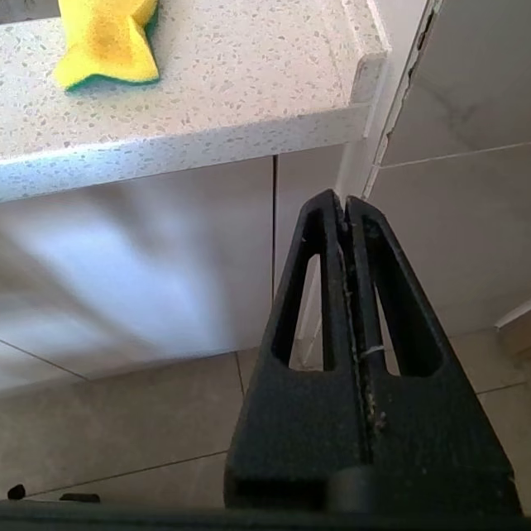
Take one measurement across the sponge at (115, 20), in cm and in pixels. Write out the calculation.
Actual size ≈ 5.5 cm
Edge pixels: (60, 19), (153, 21)
Apparent size = √((153 - 60)² + (21 - 19)²) = 93 px
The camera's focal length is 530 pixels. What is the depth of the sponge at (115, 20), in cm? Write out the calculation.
Depth = focal length × actual size / apparent size = 530 × 5.5 / 93 = 31.3 cm
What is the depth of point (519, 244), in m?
0.641
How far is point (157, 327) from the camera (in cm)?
83.9
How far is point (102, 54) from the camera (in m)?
0.307
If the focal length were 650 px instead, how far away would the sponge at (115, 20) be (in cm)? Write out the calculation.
Depth = focal length × actual size / apparent size = 650 × 5.5 / 93 = 38.4 cm
